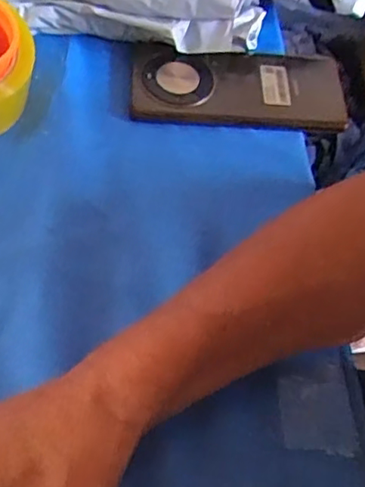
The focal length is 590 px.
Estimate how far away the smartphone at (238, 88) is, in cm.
45.3
